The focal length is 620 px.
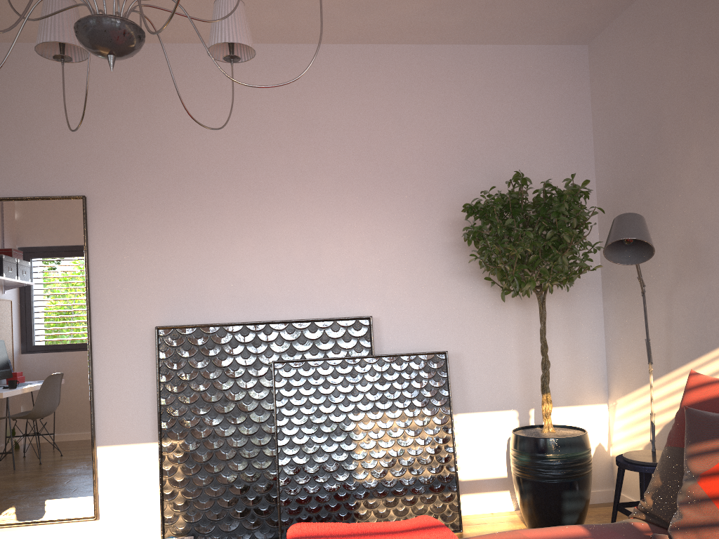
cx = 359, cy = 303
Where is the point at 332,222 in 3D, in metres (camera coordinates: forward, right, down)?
(3.76, -0.16, -0.49)

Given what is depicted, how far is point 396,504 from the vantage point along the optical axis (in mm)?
3489

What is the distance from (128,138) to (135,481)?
6.53 ft

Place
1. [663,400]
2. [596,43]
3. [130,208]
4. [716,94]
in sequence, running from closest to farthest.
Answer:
[716,94]
[663,400]
[130,208]
[596,43]

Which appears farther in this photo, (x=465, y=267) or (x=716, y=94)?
(x=465, y=267)

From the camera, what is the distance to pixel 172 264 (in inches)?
143

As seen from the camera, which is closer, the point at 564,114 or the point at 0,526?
the point at 0,526

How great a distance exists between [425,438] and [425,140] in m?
1.80

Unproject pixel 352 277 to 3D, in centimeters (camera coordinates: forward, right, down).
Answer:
(377, -4, -16)

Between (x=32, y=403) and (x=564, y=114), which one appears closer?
(x=32, y=403)

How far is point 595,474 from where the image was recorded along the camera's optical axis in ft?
12.8

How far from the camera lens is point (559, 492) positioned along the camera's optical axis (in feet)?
10.8

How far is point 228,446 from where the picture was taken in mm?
3532

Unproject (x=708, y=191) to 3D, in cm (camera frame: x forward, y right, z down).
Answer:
(293, 164, -53)

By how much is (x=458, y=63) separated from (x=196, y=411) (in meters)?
2.64

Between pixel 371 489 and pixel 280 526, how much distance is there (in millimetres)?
537

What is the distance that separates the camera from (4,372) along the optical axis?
3.51m

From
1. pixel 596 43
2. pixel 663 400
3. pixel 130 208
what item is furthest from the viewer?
pixel 596 43

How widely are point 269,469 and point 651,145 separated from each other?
277 cm

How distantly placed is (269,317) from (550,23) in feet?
7.88

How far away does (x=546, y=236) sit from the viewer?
3.30 metres

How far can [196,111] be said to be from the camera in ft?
12.1

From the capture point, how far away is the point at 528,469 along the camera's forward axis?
3.36 metres
